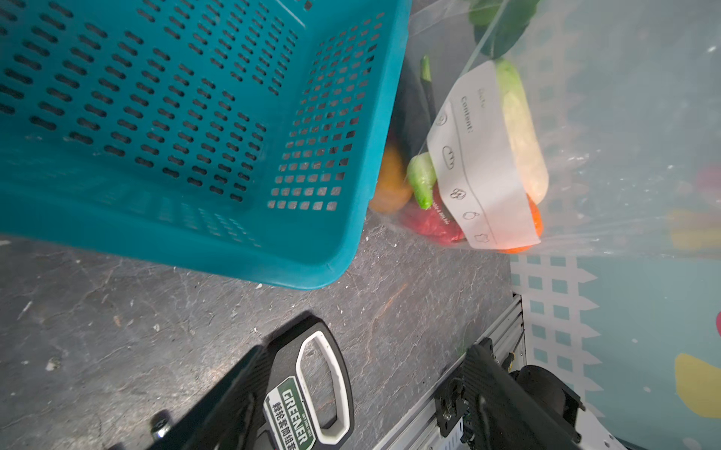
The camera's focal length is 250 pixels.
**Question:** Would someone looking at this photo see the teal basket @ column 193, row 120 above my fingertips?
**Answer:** yes

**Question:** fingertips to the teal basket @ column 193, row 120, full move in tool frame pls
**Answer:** left by 12.8 centimetres, then up by 6.3 centimetres, then forward by 14.2 centimetres

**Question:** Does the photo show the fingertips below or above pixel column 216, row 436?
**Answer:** above

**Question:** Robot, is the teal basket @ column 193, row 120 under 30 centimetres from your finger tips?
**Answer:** yes

